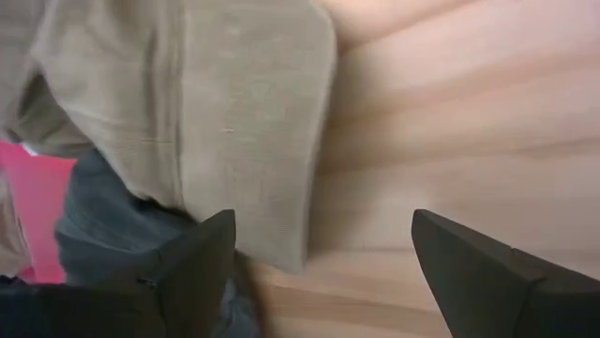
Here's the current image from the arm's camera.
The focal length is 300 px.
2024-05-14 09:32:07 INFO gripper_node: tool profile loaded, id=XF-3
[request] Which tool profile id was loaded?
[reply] The loaded tool profile id was XF-3.
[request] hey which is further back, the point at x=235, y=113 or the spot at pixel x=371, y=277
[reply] the spot at pixel x=371, y=277
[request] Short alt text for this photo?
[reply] Gripper above fabric on a wood-grain surface
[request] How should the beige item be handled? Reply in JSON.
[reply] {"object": "beige fabric item", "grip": "pinch a fold or edge", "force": "gentle", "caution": "avoid snagging other fabric"}
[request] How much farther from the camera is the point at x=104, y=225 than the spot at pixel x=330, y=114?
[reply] approximately 0.028m
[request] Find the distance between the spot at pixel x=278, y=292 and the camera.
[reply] approximately 0.190m
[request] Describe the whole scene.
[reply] Beige and dark blue-grey fabric items lie bunched together on the left, with something bright pink showing beneath them. The right side is a mostly clear, light wood-grain surface. Two dark gripper fingers reach in from the bottom of the view.
